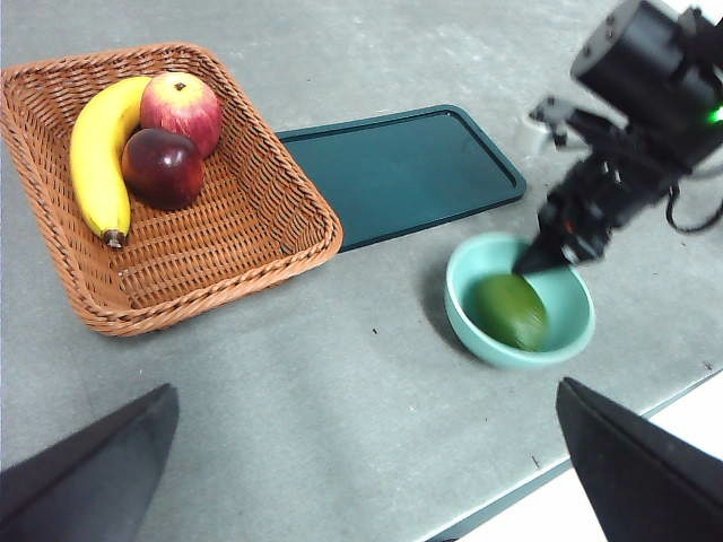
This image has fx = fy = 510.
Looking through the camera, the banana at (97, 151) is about 41.2 cm away.
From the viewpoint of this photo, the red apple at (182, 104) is 43.1 cm away.
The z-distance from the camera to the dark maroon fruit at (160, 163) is 40.4 cm.
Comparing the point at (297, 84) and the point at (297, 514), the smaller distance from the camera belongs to the point at (297, 514).
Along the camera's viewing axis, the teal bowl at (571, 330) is 43.4 cm out.
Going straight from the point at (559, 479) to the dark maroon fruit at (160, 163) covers 39.2 cm.
